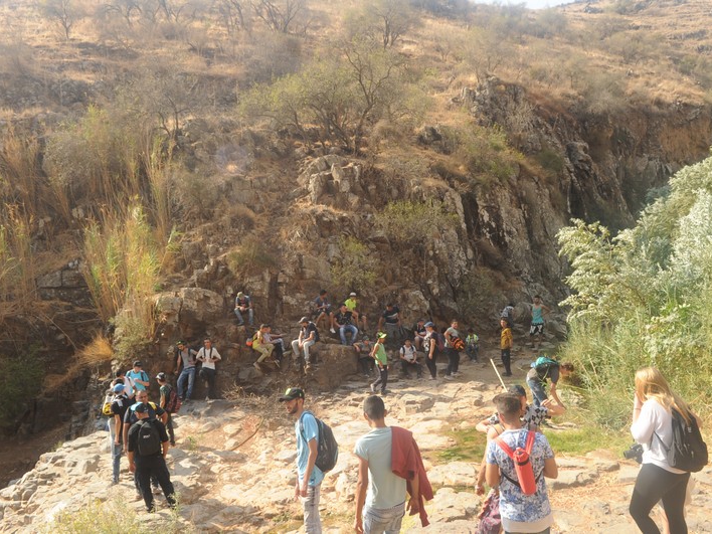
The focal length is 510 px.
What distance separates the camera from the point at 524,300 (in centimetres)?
1603

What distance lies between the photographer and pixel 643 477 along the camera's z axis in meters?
3.52

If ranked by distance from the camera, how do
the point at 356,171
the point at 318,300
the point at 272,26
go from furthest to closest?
the point at 272,26
the point at 356,171
the point at 318,300

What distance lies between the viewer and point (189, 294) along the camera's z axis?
12344mm

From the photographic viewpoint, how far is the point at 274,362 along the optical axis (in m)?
11.6

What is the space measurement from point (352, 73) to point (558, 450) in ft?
50.3

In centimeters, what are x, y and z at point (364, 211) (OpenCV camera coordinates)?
(27, -169, 1544)

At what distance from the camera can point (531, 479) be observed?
296cm

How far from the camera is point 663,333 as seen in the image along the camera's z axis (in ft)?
25.0

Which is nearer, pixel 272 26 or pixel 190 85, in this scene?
pixel 190 85

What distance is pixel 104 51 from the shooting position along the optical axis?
26.4 m

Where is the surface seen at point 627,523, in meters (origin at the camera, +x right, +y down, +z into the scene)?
(2.47, 2.33, 4.54)

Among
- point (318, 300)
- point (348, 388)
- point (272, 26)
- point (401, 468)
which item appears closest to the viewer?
point (401, 468)

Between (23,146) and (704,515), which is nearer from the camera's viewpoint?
(704,515)

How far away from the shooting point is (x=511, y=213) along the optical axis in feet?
59.2

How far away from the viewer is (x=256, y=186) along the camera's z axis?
16112mm

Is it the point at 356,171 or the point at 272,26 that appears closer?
the point at 356,171

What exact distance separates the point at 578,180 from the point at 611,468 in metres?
18.7

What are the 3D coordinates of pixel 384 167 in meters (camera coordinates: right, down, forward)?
(0.95, -3.27, 16.59)

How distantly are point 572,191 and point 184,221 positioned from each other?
52.6 ft

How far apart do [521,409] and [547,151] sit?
20.4 metres

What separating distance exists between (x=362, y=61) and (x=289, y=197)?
20.5 feet

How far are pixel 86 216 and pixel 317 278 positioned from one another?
7.52 meters
